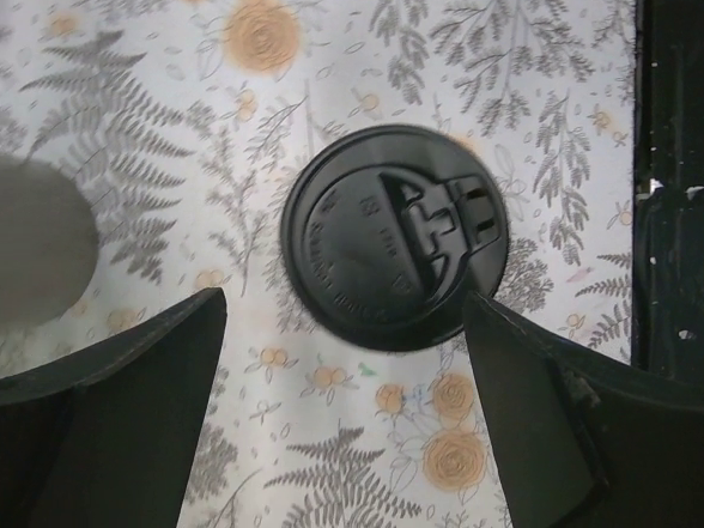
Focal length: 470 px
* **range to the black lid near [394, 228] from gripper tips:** 4 centimetres.
